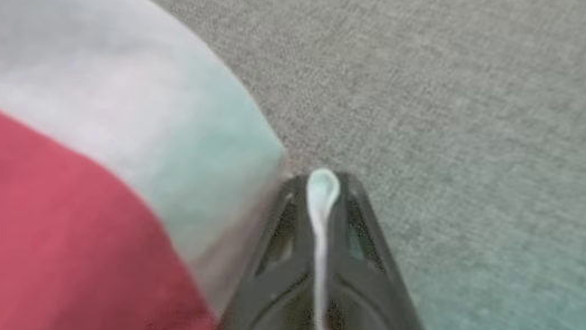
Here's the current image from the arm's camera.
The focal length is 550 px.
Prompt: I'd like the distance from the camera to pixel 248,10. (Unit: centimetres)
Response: 13.7 centimetres.

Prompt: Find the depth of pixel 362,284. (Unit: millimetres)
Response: 75 millimetres.

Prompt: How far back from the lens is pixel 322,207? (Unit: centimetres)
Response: 8.7 centimetres.

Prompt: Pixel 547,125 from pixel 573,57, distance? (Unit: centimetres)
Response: 2.2 centimetres.

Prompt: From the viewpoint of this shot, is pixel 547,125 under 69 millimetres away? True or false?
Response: False.

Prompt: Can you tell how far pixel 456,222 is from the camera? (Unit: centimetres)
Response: 9.9 centimetres.

